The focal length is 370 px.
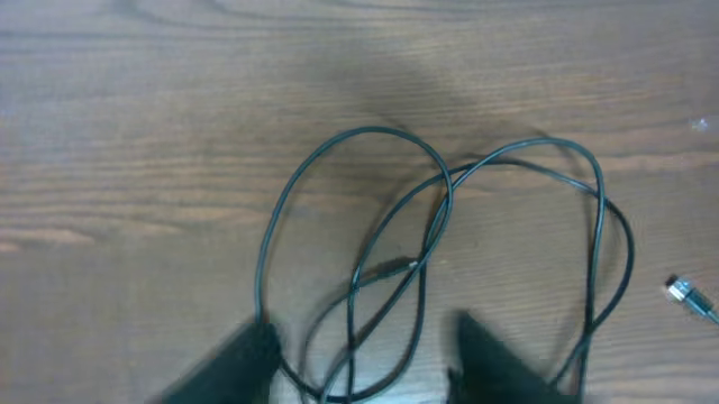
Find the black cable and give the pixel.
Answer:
(433, 213)

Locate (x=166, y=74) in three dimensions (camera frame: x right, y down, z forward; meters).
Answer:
(-0.190, -0.124, 0.354)

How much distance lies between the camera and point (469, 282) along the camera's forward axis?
11.68 inches

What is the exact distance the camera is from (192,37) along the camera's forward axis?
36.7cm

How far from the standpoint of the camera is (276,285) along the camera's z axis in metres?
0.295

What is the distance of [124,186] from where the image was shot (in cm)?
31.8

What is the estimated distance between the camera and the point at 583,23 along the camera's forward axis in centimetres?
37.7

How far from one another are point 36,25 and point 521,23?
49.8cm

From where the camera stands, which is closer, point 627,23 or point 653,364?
point 653,364

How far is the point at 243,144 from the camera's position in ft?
1.089

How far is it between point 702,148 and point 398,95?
0.937 ft

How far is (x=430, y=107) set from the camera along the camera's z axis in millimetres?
345

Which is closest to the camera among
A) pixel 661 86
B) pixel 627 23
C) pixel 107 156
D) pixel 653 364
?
pixel 653 364

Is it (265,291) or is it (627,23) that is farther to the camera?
(627,23)

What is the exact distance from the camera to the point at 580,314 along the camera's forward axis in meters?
0.290

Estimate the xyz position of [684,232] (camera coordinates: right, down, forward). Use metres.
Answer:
(0.277, 0.027, 0.310)

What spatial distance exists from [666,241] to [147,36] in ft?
1.712

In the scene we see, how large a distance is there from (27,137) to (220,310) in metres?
0.247
